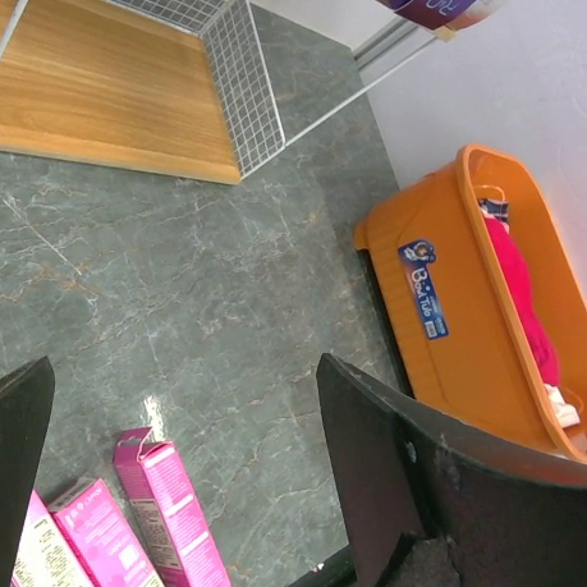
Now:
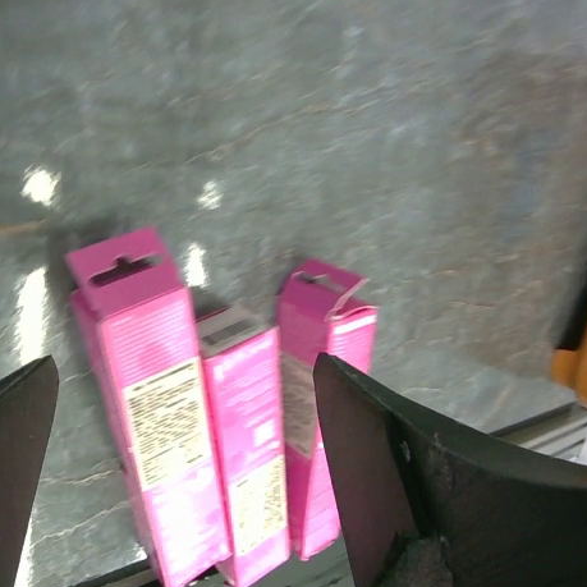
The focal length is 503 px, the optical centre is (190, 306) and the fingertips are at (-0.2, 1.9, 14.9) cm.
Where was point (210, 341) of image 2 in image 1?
[60, 503]
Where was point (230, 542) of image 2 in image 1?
out of view
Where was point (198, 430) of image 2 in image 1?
[70, 567]
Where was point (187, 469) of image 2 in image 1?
out of view
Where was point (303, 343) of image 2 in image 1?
[136, 485]
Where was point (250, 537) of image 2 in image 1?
out of view
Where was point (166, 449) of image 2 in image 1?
out of view
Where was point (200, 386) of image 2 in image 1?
[58, 534]
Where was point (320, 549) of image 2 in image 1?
out of view
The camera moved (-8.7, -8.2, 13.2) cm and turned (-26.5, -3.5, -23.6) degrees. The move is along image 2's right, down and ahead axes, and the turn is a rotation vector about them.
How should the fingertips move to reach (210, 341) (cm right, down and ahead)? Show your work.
In image 1: (60, 503)
Lens distortion: small
Without the rotation = (60, 503) rotated by (26.5, 3.5, 23.6) degrees = (79, 209)
Disparity in y = 209 - 341 = -132 px
Pixels from centre = 209 - 306 = -97 px
Depth = (focal length * move down - pixels from centre * move ahead) / disparity = (503 * (-8.2) - (-97) * 13.2) / (-132) = (-4124.6 - (-1280.4)) / (-132) = -2844.2 / (-132) = 21.5 cm
Right of the camera = (x - centre x) * depth / focal length = (210 - 190) * 21.5 / 503 = 0.9 cm
Down from the camera = (y - centre y) * depth / focal length = (341 - 306) * 21.5 / 503 = 1.5 cm
Offset = (right, down, depth) - fingertips = (0.9, 1.5, 21.5) - (-0.2, 1.9, 14.9) = (1.1, -0.4, 6.6) cm
Between the fingers? no
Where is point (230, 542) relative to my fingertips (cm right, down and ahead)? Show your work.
In image 1: out of view, so can't triangulate
Depth by eye: about 26.1 cm
Right of the camera: about 2.1 cm
Down from the camera: about 12.4 cm
Offset = (right, down, depth) - fingertips = (2.1, 12.4, 26.1) - (-0.2, 1.9, 14.9) = (2.3, 10.5, 11.2) cm
Between the fingers? no
